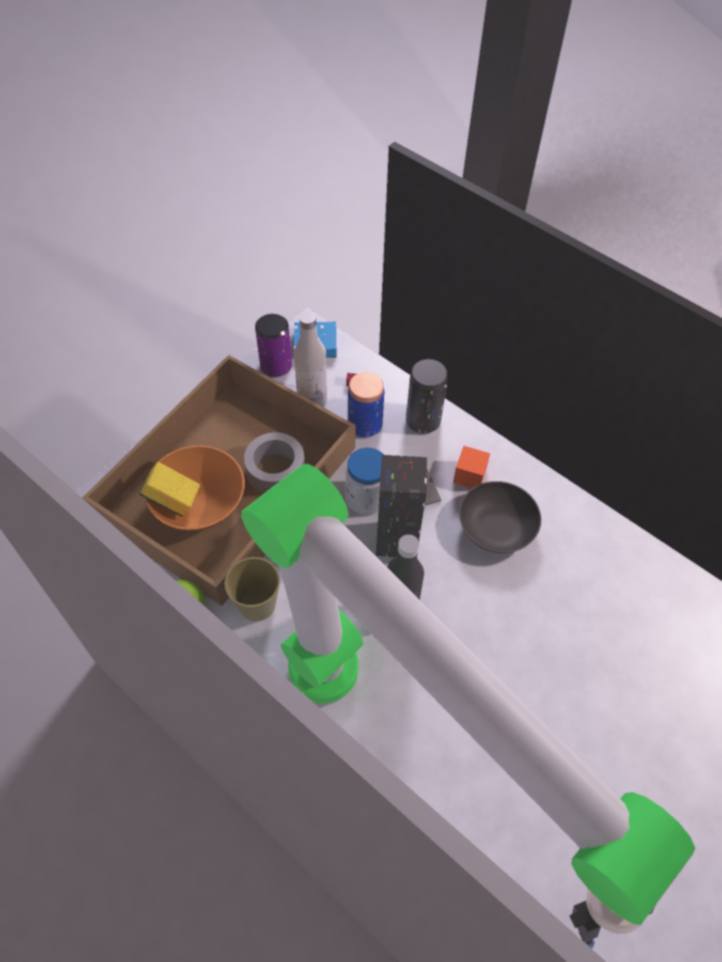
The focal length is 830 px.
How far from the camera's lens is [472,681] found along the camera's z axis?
888 mm

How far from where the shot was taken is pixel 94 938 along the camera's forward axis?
1677 mm

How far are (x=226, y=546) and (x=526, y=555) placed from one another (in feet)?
1.751

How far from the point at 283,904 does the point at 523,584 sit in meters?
0.869

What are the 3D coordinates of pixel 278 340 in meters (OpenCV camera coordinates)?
(-0.158, -0.270, 1.594)

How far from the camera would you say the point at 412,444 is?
1598mm

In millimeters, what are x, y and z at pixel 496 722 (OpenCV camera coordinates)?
(143, 255, 874)

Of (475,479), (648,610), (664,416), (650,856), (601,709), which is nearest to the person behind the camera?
(650,856)

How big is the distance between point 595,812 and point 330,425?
0.899 meters

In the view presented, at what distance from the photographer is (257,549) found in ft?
4.650

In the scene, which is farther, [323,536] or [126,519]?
[126,519]

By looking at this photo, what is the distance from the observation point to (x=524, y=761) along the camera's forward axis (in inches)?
33.98

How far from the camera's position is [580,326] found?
5.457ft

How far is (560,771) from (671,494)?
3.581 ft

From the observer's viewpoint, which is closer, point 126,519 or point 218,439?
point 126,519

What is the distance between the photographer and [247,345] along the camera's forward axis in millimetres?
2549

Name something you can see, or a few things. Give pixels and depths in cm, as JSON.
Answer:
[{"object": "bowl", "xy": [499, 517], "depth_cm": 150.8}, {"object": "jar", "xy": [363, 480], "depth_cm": 141.8}]

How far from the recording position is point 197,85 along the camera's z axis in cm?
328.7
